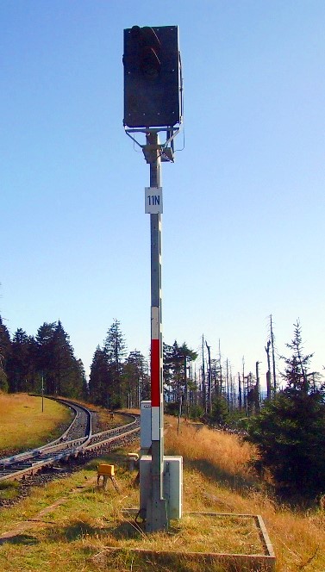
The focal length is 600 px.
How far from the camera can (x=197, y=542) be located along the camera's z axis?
6.91 meters

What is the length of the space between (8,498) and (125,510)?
12.9ft

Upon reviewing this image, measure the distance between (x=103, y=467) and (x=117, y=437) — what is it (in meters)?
16.7

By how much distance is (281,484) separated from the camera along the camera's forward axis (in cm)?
1764

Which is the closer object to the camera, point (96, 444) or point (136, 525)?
point (136, 525)

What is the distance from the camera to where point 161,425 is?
25.8 feet

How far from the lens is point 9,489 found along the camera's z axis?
12.8m

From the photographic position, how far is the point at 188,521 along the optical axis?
311 inches

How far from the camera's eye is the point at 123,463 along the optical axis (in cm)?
1542

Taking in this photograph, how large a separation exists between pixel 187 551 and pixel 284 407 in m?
12.2

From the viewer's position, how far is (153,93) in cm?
807

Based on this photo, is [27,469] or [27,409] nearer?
[27,469]

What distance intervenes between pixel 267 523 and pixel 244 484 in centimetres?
778

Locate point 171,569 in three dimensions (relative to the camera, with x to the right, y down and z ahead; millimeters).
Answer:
(99, 2975, 6293)

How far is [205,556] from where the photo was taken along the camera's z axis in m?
6.36

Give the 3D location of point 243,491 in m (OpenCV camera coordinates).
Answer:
(1.84, 4.68, 13.68)

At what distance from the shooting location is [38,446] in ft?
81.4

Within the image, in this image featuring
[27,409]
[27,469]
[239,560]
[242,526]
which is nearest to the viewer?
[239,560]

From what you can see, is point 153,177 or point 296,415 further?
point 296,415

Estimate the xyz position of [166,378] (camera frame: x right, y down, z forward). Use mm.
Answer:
(399, 8584, 55656)

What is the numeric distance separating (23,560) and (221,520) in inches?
111

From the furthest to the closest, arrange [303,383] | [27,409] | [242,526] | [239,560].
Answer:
[27,409] > [303,383] > [242,526] > [239,560]

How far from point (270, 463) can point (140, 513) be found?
1051cm
